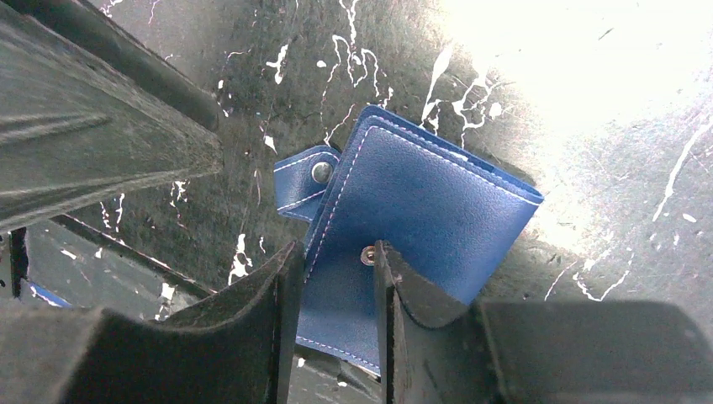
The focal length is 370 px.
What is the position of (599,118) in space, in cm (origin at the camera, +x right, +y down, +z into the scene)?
(8.7, -3.1, 13.0)

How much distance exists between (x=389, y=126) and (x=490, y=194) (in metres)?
0.04

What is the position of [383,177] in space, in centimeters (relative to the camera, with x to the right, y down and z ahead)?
(1.0, -1.1, 14.0)

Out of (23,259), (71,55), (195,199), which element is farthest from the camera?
(23,259)

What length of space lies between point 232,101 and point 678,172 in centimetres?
18.0

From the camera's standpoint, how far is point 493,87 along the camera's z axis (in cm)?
13.6

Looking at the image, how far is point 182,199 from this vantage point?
195 millimetres

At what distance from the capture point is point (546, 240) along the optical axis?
148 mm

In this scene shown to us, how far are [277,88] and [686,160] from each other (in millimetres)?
158

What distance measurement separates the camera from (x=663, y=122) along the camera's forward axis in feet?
0.41

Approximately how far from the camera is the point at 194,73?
16.9cm

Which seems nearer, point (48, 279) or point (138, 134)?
point (138, 134)

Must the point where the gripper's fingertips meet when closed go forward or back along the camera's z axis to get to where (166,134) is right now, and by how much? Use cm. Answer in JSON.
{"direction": "back", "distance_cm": 4.4}

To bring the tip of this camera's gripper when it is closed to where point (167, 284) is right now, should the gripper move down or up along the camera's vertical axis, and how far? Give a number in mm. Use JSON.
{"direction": "down", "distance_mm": 31}

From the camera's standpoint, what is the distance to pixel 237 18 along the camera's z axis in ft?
0.51

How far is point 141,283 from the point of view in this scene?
229 mm

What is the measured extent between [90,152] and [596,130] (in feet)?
0.54

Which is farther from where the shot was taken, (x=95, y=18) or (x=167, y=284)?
(x=167, y=284)

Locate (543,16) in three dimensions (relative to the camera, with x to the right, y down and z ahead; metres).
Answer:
(0.065, -0.065, 0.125)

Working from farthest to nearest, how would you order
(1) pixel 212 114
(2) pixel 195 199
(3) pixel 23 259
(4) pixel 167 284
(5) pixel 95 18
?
(3) pixel 23 259
(4) pixel 167 284
(2) pixel 195 199
(1) pixel 212 114
(5) pixel 95 18

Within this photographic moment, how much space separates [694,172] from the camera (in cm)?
12.7

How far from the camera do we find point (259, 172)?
17.6 centimetres

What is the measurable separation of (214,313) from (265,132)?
110 mm

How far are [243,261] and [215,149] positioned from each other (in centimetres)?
9.5

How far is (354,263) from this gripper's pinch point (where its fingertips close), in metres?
0.01

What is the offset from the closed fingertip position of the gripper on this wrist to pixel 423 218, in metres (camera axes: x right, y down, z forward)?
(0.033, -0.013, -0.008)

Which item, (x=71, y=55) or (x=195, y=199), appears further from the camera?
(x=195, y=199)
